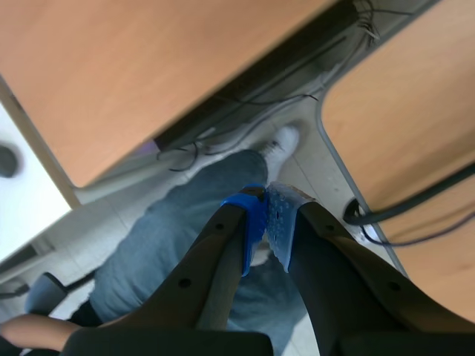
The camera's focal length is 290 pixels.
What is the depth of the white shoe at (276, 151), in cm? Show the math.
True size ≈ 9.8 cm
Opposite edges: (265, 144), (287, 158)
Size in the image = √((287 − 265)² + (158 − 144)²) = 26 px
Distance from the camera = focal length × true size ÷ size in the image = 290 × 9.8 ÷ 26 = 109.3 cm
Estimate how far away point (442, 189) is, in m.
0.337
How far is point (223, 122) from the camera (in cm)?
75.2
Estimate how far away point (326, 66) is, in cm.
88.0
